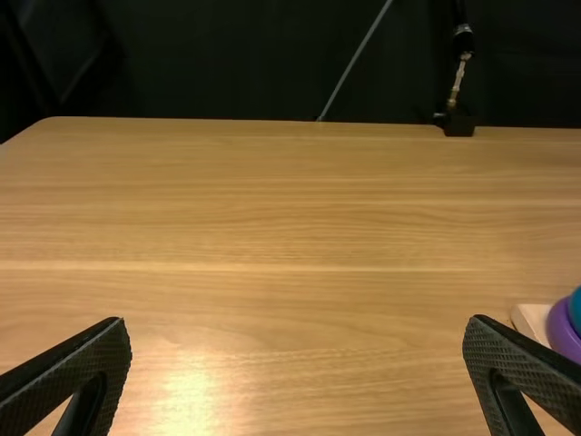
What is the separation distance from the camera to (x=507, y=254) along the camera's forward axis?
341 millimetres

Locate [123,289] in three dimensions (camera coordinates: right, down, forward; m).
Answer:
(-0.141, 0.060, 0.291)

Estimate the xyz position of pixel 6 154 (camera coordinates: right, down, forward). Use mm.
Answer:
(-389, -83, 477)

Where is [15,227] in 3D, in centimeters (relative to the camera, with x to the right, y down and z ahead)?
(-27.9, 1.1, 35.3)

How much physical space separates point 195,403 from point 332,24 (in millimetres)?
586

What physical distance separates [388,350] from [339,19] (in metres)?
0.54

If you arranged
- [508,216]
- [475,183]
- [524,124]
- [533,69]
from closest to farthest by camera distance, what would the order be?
[508,216] → [475,183] → [533,69] → [524,124]

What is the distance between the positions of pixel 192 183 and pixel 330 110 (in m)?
0.34

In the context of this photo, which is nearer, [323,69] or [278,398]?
[278,398]

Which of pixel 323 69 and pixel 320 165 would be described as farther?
pixel 323 69

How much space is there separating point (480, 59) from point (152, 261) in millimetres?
681

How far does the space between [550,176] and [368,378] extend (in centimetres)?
41.2

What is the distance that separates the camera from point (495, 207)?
40.8cm

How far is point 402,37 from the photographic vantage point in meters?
0.60

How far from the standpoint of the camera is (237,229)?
36.0cm

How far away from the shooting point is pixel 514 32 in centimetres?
63.7

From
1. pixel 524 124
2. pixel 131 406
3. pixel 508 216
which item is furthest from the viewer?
pixel 524 124

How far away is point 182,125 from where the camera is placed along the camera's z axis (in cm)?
57.5

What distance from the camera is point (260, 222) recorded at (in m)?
0.37

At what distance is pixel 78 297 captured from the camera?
11.13 inches

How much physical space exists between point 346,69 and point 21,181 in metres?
0.52

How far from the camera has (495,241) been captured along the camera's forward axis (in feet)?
1.17
